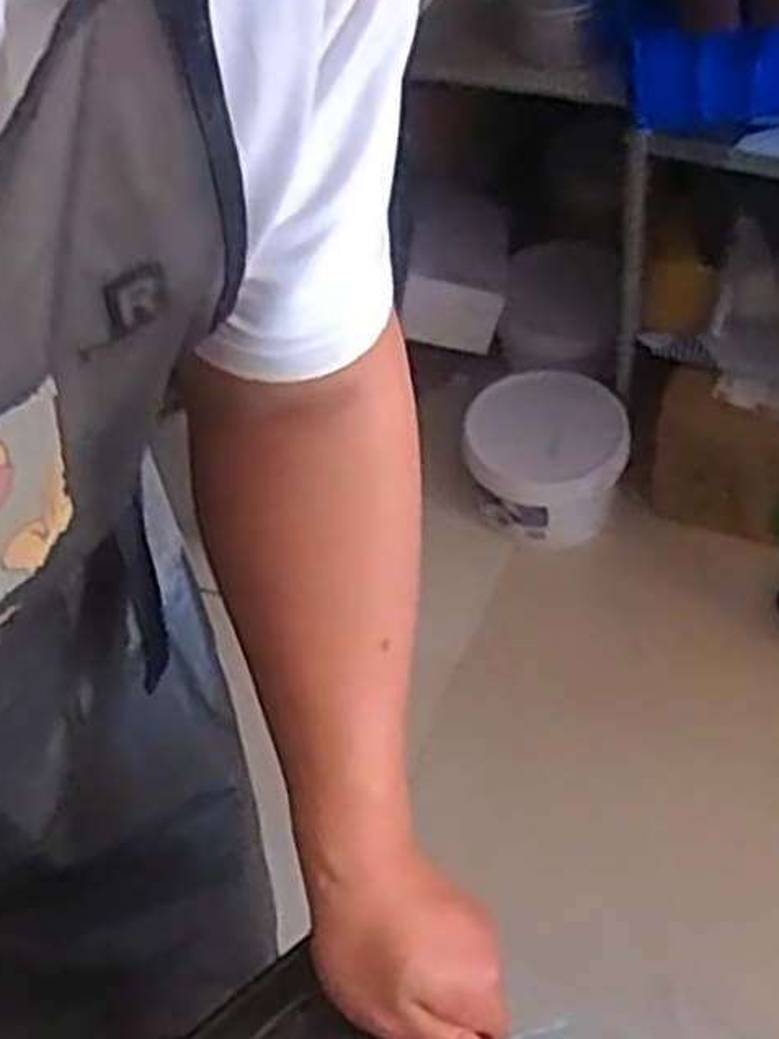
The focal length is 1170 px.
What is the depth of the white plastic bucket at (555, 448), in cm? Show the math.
Edges: (545, 370), (545, 546)
Actual span ≈ 25.7 cm
Span in pixels = 546 − 370 = 176 px
Depth = focal length × actual span ÷ span in pixels = 1170 × 25.7 ÷ 176 = 170.8 cm
